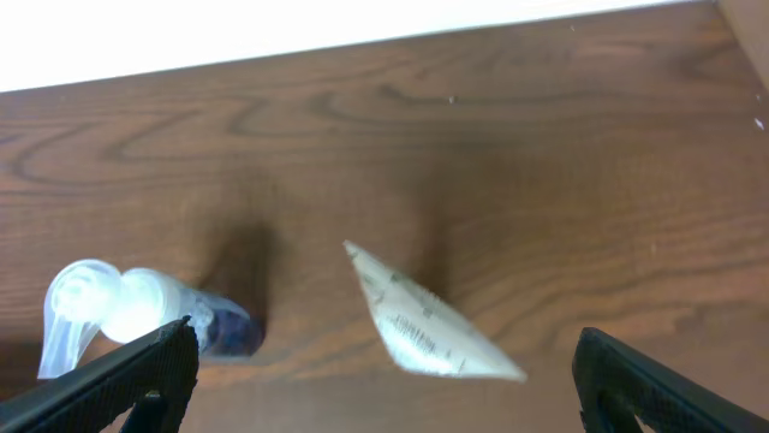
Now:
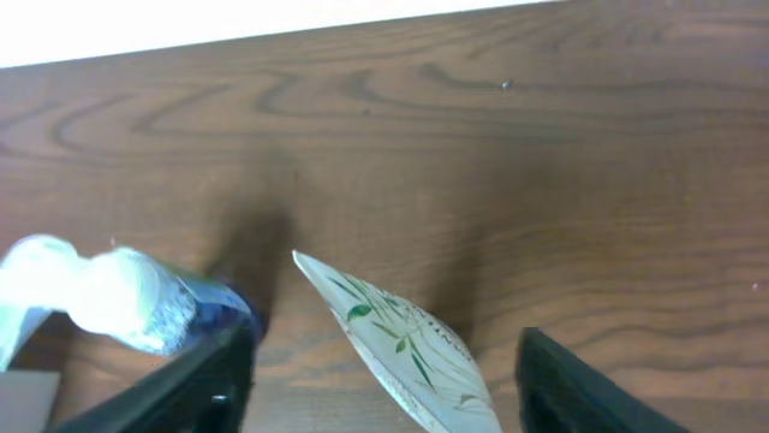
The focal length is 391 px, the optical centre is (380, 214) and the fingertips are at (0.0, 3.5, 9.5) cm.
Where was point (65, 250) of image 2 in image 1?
[110, 272]
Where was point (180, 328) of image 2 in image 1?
[203, 333]
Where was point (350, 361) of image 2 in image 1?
[346, 349]
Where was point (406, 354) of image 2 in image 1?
[435, 316]
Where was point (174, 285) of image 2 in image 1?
[192, 296]
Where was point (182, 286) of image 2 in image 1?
[197, 297]
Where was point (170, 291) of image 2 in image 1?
[189, 301]
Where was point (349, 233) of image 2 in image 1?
[330, 238]
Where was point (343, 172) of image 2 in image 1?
[317, 184]
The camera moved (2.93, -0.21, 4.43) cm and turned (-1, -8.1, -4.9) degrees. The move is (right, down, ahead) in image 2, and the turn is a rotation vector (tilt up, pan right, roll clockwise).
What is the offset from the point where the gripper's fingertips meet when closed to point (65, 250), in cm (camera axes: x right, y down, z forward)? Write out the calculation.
Same point in image 1: (110, 272)
Lens distortion: small
With the camera's turn undone = (110, 272) rotated by (1, 8.1, 4.9) degrees = (182, 242)
Parallax in x = 182 - 65 = 117 px
Pixels from centre = 182 - 380 = -198 px
Depth = (focal length * move right - pixels from centre * move ahead) / parallax = (391 * 2.93 - (-198) * 4.43) / 117 = (1145.63 - (-877.14)) / 117 = 2022.77 / 117 = 17.3 cm
Right of the camera: about -14.1 cm
Down from the camera: about 1.6 cm
From the fingertips = (right, down, depth) - fingertips = (-14.1, 1.6, 17.3) - (0.0, 3.5, 9.5) = (-14.1, -1.9, 7.8) cm
Between the fingers? no
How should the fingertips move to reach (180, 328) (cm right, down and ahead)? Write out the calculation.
Same point in image 1: (203, 333)
Lens distortion: small
With the camera's turn undone = (203, 333) rotated by (1, 8.1, 4.9) degrees = (258, 307)
Parallax in x = 258 - 180 = 78 px
Pixels from centre = 258 - 380 = -122 px
Depth = (focal length * move right - pixels from centre * move ahead) / parallax = (391 * 2.93 - (-122) * 4.43) / 78 = (1145.63 - (-540.46)) / 78 = 1686.09 / 78 = 21.6 cm
Right of the camera = (x - centre x) * depth / focal length = (180 - 380) * 21.6 / 391 = -11.0 cm
Down from the camera = (y - centre y) * depth / focal length = (328 - 214) * 21.6 / 391 = 6.3 cm
From the fingertips = (right, down, depth) - fingertips = (-11.0, 6.3, 21.6) - (0.0, 3.5, 9.5) = (-11.0, 2.8, 12.1) cm
Between the fingers? no
